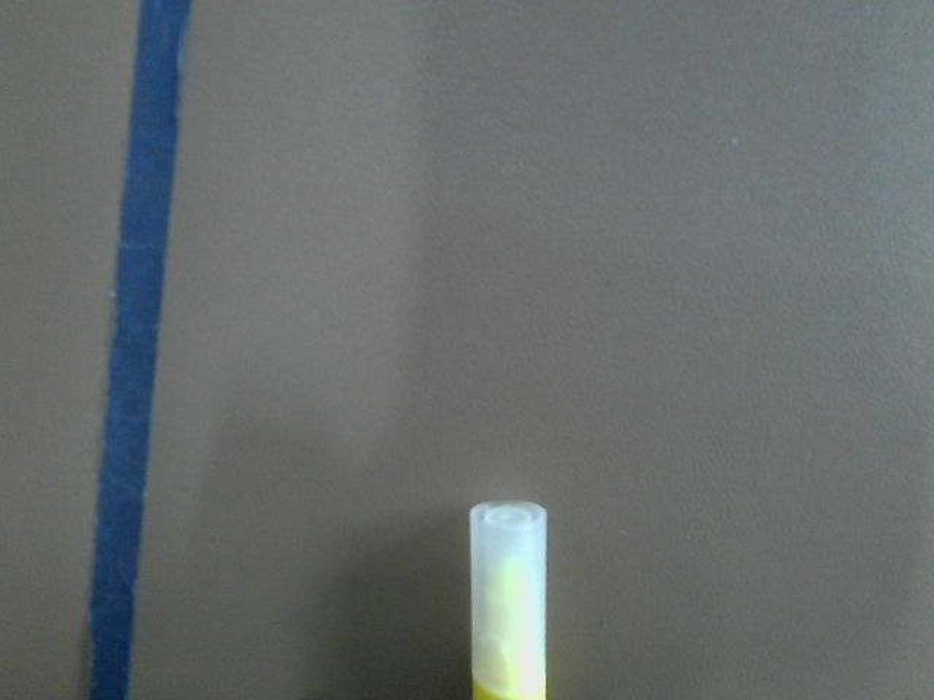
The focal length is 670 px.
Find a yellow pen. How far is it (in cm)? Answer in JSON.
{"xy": [507, 528], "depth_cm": 14.0}
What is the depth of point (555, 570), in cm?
14.9
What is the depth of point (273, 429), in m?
0.145
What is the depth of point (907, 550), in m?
0.149
